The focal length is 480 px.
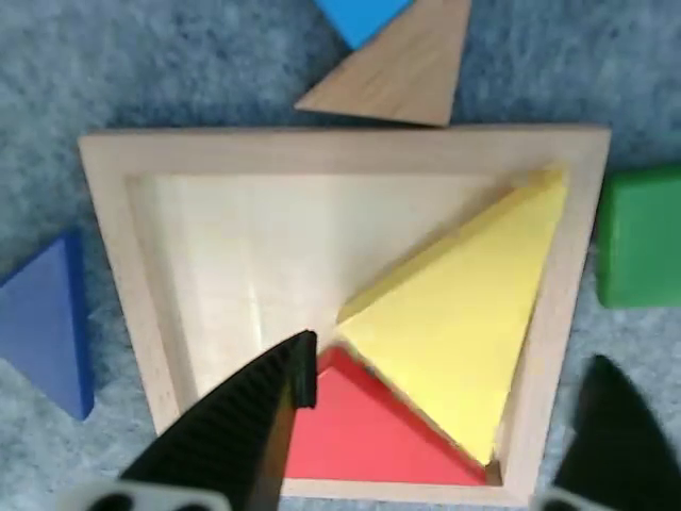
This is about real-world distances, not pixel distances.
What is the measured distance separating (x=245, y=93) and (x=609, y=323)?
0.116m

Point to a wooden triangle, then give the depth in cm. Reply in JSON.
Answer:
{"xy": [399, 75], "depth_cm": 10.2}

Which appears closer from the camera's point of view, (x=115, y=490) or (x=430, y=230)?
(x=115, y=490)

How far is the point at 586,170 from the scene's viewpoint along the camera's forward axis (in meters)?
0.109

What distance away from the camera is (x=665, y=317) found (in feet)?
0.443

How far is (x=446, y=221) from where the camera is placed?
0.123 meters

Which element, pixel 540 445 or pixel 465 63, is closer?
pixel 465 63

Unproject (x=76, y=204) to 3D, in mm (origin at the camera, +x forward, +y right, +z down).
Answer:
(129, -74, -14)

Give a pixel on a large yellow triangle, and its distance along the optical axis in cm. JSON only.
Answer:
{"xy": [458, 320], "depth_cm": 12.7}

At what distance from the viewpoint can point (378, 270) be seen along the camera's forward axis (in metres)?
0.130

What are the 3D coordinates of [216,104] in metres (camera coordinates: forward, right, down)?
(0.116, -0.033, -0.036)

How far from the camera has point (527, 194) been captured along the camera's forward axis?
0.374ft

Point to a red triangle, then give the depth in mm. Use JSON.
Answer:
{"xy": [356, 441], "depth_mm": 146}

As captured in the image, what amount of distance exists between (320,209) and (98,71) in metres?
0.061

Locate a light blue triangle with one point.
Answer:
[362,14]

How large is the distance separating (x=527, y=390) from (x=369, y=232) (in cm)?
6.3

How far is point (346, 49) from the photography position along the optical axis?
109 mm

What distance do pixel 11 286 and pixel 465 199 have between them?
0.125 meters

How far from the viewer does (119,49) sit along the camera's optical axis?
112 mm

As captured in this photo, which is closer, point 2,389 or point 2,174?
point 2,174

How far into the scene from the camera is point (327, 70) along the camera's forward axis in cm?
11.1

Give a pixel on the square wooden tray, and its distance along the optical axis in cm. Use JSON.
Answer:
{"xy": [111, 243], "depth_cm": 12.3}

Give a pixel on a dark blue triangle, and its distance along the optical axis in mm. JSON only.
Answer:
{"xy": [48, 320], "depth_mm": 137}
